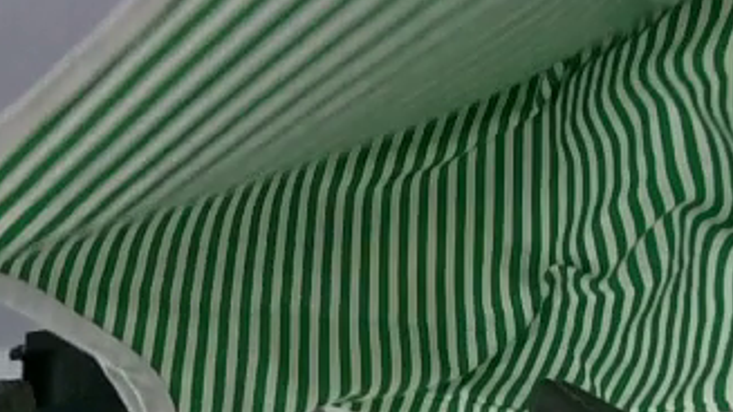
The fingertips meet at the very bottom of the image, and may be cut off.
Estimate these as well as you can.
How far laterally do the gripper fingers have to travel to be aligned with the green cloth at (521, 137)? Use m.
The lateral offset of the green cloth at (521, 137) from the gripper fingertips is 0.115 m right.
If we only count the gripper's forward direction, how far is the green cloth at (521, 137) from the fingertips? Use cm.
The along-axis distance from the fingertips to the green cloth at (521, 137) works out to 24.9 cm.
